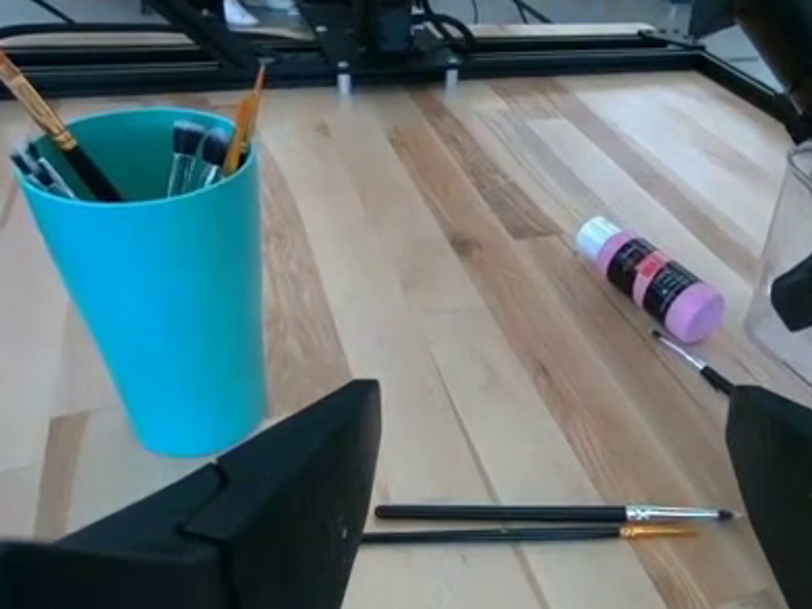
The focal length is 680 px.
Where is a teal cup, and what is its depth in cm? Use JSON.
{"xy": [154, 253], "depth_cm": 22.5}
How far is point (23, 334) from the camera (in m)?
0.338
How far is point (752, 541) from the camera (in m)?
0.285
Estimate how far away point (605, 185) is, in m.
0.533
